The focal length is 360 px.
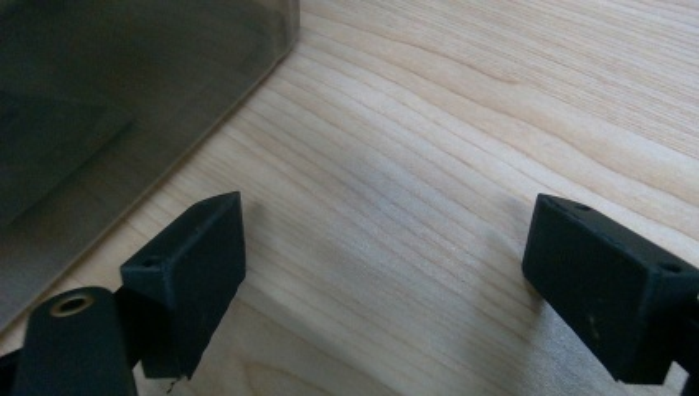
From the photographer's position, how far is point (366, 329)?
0.306 feet

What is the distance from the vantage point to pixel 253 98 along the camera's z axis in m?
0.13

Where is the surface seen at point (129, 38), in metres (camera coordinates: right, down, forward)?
(-0.050, -0.036, 0.080)

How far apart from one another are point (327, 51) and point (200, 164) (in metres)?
0.07

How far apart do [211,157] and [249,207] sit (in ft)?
0.08

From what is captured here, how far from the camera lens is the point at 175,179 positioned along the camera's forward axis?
11.4 centimetres

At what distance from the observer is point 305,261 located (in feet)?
0.33

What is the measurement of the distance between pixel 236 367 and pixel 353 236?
0.150 ft

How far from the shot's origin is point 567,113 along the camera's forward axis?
0.416ft

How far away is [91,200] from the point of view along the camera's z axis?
0.311ft

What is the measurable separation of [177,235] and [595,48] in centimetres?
16.5

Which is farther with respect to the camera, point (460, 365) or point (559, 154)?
point (559, 154)

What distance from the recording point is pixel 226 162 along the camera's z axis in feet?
0.39

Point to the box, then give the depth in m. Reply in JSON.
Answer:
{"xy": [124, 106], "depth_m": 0.088}

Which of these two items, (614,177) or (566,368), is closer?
(566,368)

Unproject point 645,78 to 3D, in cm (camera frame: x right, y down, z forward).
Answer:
(11.2, -4.5, 13.5)

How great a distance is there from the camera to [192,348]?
0.218 feet
